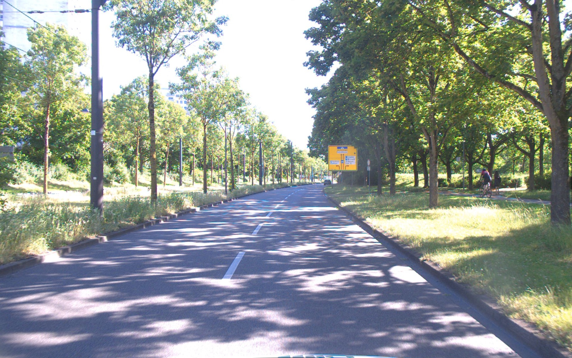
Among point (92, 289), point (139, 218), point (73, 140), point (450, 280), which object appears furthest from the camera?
point (73, 140)

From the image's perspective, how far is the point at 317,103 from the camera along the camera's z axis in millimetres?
30145

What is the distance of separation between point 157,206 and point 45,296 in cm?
1079

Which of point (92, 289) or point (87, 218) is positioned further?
point (87, 218)

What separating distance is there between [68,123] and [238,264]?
4873cm

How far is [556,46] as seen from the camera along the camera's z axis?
11.1m

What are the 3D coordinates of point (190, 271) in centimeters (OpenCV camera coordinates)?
(-163, 148, 785)

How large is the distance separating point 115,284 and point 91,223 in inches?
190

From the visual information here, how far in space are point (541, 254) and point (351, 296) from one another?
4.16m

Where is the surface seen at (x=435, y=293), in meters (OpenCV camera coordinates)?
(1.95, 1.51, 6.48)

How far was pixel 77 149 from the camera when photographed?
54973 mm

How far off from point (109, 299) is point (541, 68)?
463 inches

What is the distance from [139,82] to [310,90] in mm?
19917

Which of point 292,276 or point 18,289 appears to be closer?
point 18,289

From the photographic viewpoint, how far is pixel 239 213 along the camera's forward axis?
20265 mm

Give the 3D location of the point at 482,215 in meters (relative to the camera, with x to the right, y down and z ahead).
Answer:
(5.26, 1.03, 13.16)

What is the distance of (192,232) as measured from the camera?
1307cm

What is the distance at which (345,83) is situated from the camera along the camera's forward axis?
21.6 meters

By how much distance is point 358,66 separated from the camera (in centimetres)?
1480

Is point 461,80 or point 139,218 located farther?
point 461,80

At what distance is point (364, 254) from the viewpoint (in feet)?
31.9

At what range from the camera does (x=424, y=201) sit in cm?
2383

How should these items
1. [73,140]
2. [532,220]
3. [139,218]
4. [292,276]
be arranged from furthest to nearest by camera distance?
[73,140] → [139,218] → [532,220] → [292,276]
